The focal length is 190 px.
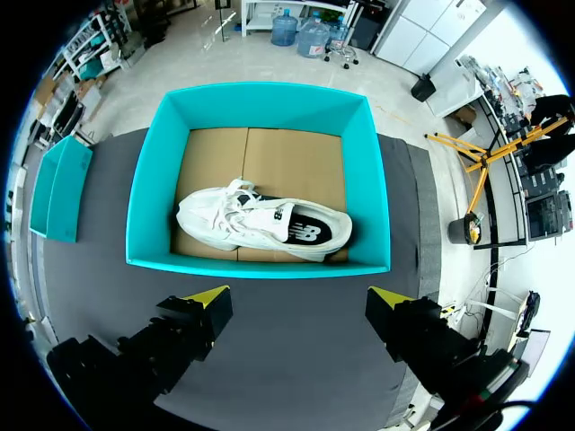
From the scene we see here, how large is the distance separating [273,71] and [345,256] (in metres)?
1.778

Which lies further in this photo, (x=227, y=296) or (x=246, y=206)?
(x=246, y=206)

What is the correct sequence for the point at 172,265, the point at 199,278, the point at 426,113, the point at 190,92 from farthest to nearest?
the point at 426,113
the point at 199,278
the point at 190,92
the point at 172,265

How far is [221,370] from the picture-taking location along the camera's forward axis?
288 mm

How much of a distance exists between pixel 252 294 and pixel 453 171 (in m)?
2.165

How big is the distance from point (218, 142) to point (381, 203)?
0.340 meters

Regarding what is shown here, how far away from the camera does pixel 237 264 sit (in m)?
0.283

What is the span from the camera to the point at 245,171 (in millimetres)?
355

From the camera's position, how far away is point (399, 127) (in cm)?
142.6

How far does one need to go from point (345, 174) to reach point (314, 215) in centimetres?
13.6

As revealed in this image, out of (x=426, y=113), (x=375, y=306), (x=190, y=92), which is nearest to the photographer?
(x=375, y=306)

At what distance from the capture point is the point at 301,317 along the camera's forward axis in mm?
335

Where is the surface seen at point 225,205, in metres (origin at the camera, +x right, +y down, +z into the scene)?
(-0.111, -0.024, 0.264)

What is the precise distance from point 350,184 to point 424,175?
27.1 cm

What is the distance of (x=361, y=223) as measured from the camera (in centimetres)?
31.3

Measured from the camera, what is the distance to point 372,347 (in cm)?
34.5

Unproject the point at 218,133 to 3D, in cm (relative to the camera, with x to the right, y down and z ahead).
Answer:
(-17.9, -19.3, 35.6)

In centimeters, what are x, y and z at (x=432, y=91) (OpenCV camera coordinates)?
(153.2, -150.5, 137.8)

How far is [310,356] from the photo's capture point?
0.324 metres

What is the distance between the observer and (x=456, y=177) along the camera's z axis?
4.821ft

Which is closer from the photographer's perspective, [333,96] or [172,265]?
[172,265]

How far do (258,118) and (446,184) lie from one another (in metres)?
1.858
